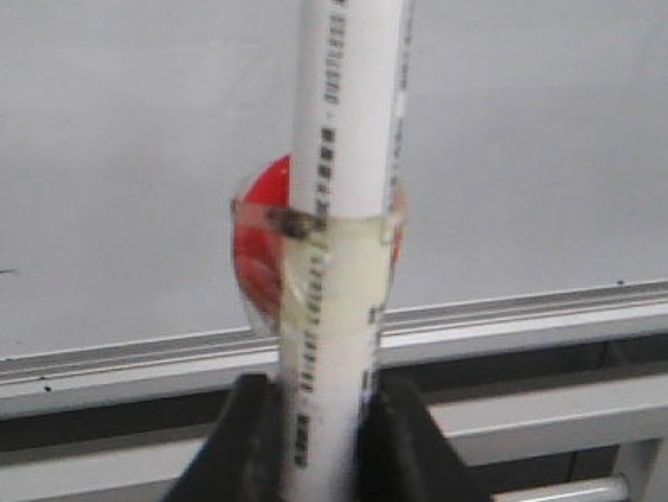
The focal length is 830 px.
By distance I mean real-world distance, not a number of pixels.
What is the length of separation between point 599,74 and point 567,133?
18 millimetres

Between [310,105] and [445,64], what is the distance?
0.350 ft

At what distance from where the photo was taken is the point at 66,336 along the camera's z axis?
23.3cm

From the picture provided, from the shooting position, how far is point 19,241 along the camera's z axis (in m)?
0.211

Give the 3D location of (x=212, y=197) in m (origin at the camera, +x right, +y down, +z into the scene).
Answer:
(-0.031, -0.014, 0.212)

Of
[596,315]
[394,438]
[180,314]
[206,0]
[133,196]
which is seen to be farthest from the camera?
[596,315]

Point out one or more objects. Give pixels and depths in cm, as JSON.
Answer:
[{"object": "white marker", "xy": [352, 135], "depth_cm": 10.0}]

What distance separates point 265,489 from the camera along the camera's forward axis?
0.086m

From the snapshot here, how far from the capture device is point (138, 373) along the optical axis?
243 mm

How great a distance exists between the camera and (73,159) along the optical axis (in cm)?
19.9

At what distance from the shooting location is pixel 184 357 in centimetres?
24.4

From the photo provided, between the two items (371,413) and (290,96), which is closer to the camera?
(371,413)

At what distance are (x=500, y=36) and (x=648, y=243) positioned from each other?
0.089 m

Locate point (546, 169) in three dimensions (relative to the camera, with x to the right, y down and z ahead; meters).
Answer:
(0.057, -0.022, 0.225)

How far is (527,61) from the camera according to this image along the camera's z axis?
20.3 centimetres

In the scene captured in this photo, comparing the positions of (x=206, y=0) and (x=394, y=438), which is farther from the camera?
(x=206, y=0)

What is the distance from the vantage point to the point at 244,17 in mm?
184
